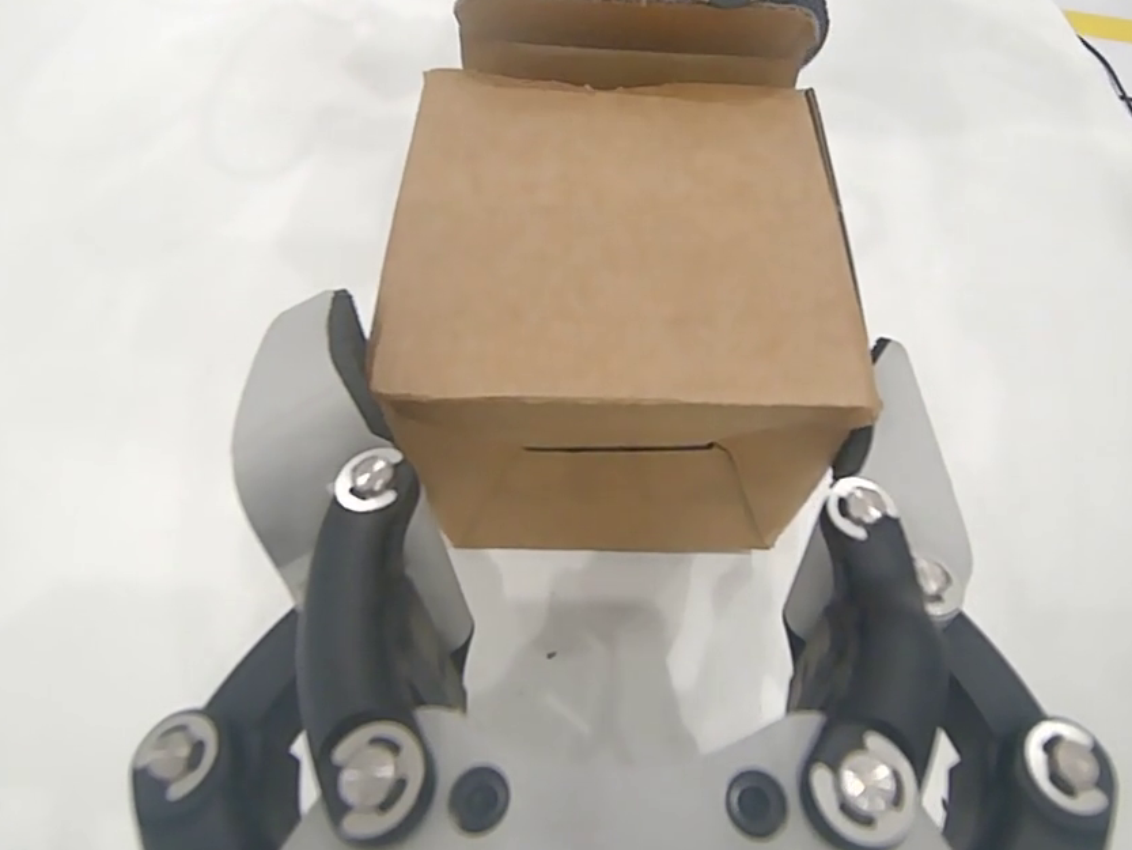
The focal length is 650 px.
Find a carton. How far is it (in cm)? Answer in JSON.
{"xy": [621, 265], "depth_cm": 10.7}
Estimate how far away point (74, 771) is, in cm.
12.6
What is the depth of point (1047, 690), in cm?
15.9
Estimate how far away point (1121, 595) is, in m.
0.175
